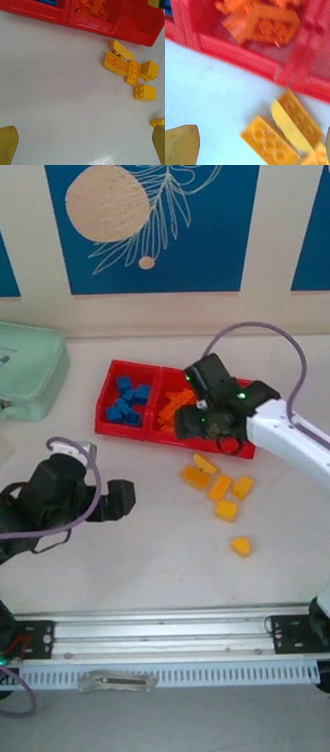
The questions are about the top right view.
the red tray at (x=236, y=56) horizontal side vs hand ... Left.
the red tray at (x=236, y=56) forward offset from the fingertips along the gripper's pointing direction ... 0.12 m.
